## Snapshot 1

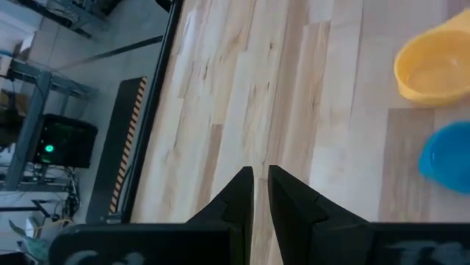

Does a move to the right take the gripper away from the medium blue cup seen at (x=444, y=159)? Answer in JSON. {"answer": false}
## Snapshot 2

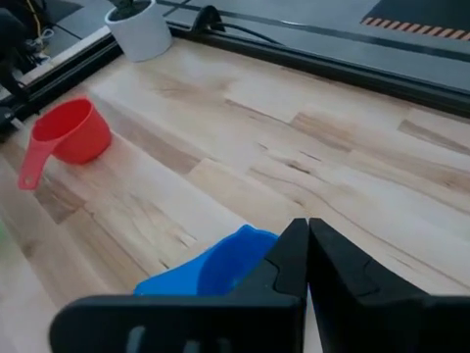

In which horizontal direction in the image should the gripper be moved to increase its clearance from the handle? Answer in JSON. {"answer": "right"}
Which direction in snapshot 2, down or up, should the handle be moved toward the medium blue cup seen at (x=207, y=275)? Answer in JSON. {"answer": "down"}
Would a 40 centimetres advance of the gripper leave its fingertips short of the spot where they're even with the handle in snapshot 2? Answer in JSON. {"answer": false}
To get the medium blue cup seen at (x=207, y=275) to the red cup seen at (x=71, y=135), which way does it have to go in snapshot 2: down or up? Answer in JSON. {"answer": "up"}
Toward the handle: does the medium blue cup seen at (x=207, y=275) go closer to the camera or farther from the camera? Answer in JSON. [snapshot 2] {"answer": "farther"}
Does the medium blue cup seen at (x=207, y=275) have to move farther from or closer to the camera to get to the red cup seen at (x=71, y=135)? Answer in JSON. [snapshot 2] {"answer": "farther"}
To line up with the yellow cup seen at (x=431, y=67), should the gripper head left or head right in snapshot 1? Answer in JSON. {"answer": "right"}
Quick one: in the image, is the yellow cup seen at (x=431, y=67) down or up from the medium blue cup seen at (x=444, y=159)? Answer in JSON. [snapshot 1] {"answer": "up"}
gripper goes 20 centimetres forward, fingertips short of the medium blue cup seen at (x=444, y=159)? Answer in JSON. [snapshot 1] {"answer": false}
